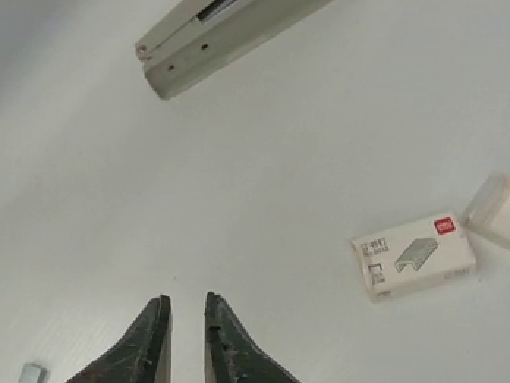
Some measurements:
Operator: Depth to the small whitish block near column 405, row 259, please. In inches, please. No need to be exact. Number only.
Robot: 11
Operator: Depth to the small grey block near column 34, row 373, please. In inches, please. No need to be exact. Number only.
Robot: 13
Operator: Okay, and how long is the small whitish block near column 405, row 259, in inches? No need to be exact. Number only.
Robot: 2
